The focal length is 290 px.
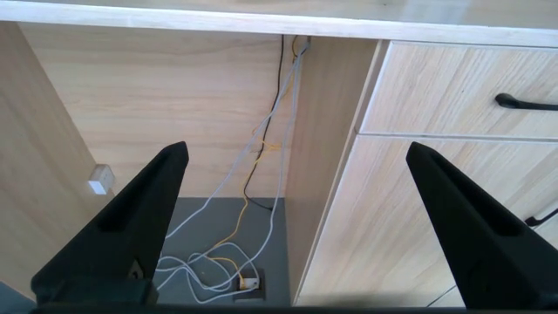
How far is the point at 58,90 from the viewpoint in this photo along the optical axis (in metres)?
0.854

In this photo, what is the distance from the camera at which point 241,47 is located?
2.560ft

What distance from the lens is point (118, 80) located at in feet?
2.756

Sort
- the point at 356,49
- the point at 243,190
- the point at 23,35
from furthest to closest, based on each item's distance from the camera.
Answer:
the point at 243,190 → the point at 23,35 → the point at 356,49

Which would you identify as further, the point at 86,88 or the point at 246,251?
the point at 246,251

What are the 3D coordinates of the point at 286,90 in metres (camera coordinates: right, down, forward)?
(0.023, -0.224, 0.853)

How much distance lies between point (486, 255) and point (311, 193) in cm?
58.0

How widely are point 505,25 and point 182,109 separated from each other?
32.92 inches

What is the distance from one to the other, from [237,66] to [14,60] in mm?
561

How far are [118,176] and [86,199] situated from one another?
15.6 centimetres

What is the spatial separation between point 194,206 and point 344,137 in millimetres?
937

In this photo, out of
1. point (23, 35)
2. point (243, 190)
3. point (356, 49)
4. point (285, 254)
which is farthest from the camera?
point (243, 190)

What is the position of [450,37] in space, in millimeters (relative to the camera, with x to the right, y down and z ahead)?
(186, -139, 304)

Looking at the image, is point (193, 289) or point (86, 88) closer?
point (86, 88)

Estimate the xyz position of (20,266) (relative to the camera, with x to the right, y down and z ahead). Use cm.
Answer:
(-70.9, 27.6, 77.4)

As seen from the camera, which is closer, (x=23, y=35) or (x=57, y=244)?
(x=23, y=35)

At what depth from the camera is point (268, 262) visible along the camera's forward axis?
1.094 m

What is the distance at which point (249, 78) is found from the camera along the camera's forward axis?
2.783ft

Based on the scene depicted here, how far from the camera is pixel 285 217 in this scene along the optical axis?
3.925ft

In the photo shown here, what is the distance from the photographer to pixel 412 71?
337 mm

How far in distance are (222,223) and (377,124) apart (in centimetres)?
90.7

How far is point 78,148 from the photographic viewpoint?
954mm

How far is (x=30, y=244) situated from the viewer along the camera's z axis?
0.796 meters
